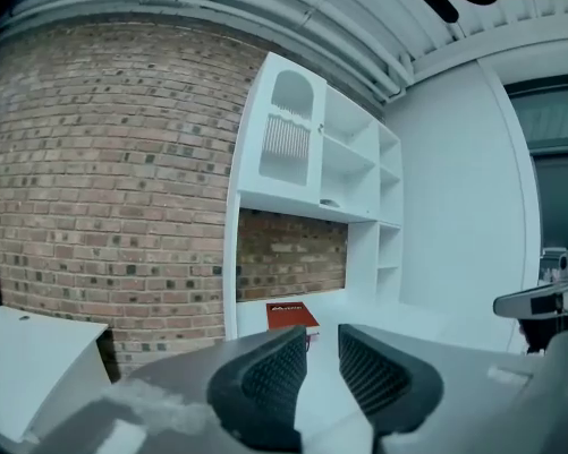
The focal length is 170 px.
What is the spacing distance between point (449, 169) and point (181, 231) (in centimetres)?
165.4

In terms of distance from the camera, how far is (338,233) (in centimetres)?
106.5

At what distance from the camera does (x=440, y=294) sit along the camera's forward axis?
820 mm

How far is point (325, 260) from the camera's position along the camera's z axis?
1011 mm

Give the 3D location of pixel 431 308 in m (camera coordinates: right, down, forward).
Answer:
(1.028, 0.586, 0.859)

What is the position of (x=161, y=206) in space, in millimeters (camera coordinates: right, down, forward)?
(-522, -90, 678)

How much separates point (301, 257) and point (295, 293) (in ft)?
0.680

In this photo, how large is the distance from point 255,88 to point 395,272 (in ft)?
3.993

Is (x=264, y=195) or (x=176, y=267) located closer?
(x=264, y=195)

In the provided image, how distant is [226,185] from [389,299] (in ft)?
3.821

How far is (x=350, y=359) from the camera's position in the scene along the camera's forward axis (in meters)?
0.079

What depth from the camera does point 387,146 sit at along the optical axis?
1.024 m

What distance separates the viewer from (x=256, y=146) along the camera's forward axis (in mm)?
530

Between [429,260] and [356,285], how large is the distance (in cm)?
62.2

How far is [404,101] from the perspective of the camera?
1174mm

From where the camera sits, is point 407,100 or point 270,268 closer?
point 270,268

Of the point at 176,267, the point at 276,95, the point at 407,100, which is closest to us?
the point at 276,95

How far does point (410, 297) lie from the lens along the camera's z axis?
3.328 ft

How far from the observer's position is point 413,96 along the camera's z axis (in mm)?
1087

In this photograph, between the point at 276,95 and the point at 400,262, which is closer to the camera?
the point at 276,95

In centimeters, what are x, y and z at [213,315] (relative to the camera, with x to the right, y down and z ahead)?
(-33.8, 40.2, 73.3)

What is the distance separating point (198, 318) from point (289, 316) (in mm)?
435

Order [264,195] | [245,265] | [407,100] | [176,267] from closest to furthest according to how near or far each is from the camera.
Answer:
[264,195]
[176,267]
[245,265]
[407,100]
